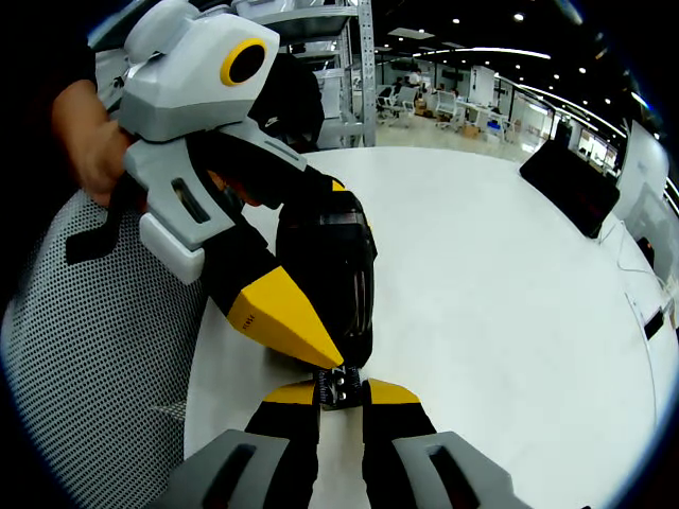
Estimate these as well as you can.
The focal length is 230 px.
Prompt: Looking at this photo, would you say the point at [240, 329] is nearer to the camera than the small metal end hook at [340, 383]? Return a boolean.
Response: true

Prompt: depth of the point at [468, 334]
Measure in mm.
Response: It's roughly 142 mm from the lens.

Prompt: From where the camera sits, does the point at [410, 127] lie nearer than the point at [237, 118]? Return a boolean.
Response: false

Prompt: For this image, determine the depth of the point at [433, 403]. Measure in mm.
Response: 113 mm.

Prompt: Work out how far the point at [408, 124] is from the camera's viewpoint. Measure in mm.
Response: About 3020 mm.

